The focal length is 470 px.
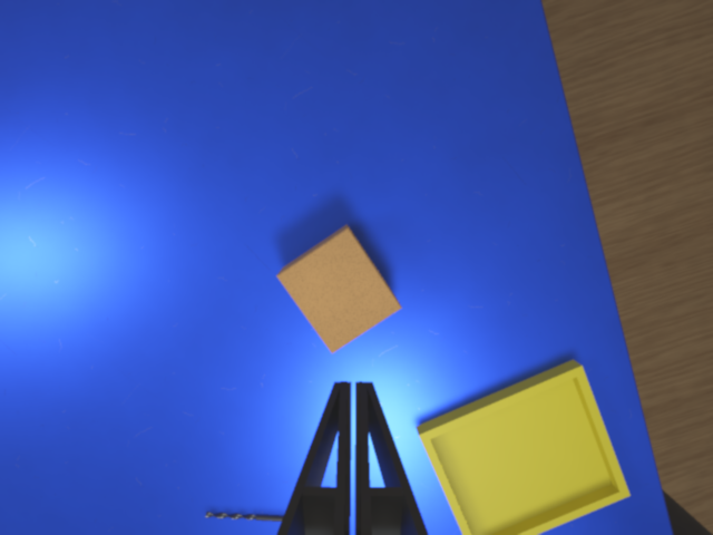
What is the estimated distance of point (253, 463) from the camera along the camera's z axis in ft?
1.15

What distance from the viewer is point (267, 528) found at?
0.36m

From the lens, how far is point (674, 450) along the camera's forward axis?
46.98 inches

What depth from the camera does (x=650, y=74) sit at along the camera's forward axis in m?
1.05

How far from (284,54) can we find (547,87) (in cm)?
17.9

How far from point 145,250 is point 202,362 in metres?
0.09

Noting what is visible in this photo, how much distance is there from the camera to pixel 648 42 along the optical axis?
3.421ft

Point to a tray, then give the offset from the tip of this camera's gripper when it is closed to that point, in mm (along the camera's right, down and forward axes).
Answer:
(525,456), offset (129, 114, 250)

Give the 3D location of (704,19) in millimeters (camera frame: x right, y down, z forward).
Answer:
(772, -550, 1040)

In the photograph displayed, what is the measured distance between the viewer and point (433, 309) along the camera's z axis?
0.34 m

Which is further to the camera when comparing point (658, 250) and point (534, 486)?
point (658, 250)

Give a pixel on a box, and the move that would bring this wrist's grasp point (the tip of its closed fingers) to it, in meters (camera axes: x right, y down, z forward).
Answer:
(339, 289), offset (-0.010, -0.016, 0.192)

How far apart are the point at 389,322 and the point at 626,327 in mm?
1025

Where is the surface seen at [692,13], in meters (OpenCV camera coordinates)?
(0.743, -0.561, 1.038)

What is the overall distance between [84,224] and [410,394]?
259mm

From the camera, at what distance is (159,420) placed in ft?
1.13

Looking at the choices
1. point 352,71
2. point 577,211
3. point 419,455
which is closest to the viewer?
point 352,71

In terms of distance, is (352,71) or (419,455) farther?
(419,455)

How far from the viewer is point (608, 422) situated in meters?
0.36
